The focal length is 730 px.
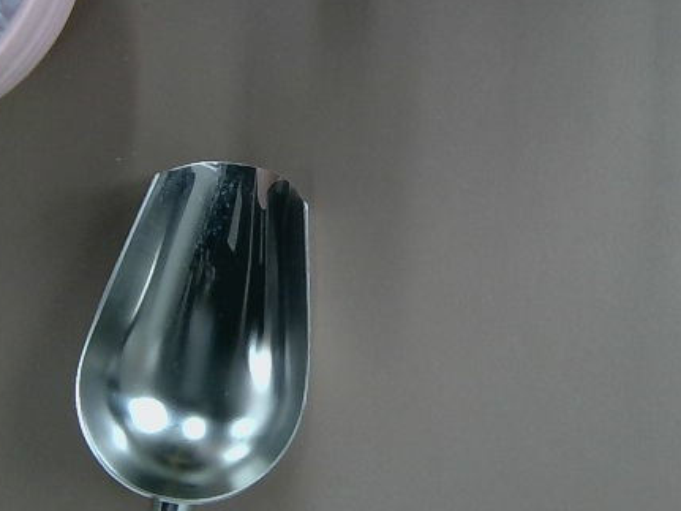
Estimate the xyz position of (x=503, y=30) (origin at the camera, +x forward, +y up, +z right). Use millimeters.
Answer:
(345, 106, 77)

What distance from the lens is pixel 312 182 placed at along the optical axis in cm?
35.0

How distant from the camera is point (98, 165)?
1.151ft

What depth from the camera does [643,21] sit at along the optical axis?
0.344 metres

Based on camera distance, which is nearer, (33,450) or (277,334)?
(277,334)

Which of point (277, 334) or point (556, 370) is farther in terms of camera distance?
point (556, 370)

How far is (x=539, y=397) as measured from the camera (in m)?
0.353

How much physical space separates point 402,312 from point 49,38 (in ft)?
0.642

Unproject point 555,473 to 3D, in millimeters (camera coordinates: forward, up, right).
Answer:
(355, -106, 104)

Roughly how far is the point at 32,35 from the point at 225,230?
0.366 ft

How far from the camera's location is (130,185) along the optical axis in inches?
13.82

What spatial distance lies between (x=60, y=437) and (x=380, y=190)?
0.648 feet

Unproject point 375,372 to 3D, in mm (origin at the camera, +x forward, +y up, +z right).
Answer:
(354, -57, 17)

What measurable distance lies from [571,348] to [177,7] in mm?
249

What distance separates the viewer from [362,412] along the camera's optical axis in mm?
355

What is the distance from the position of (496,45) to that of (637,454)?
207mm

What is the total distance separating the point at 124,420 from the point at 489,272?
17.9cm

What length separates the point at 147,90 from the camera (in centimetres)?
34.9

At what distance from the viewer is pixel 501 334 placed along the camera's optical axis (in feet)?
1.155

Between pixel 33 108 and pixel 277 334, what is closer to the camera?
pixel 277 334

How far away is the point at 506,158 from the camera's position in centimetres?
34.8
